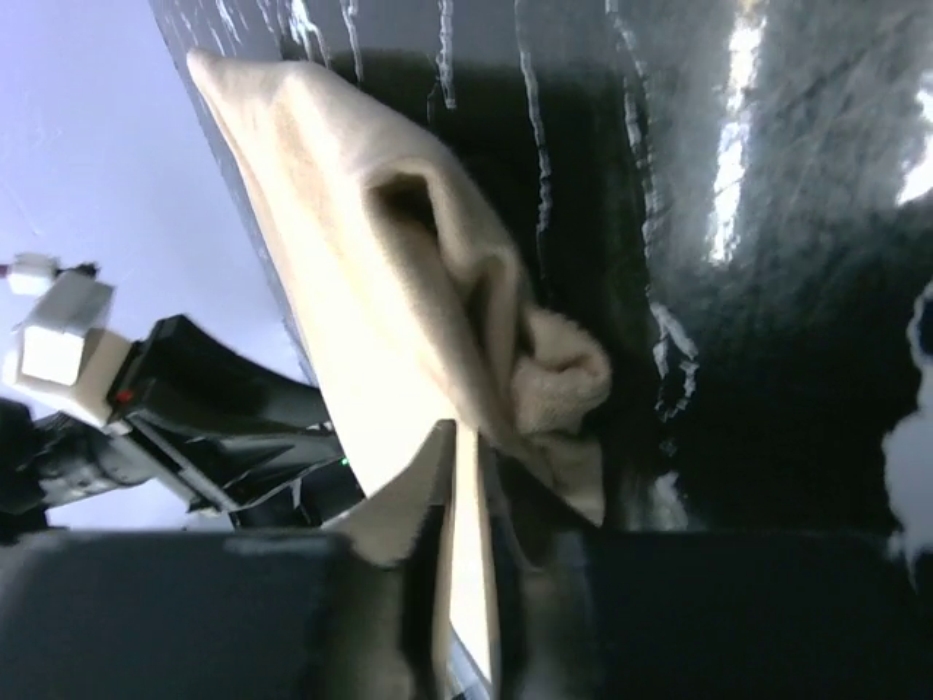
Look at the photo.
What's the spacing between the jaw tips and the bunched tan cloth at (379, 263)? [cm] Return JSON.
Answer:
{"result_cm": 4.9}
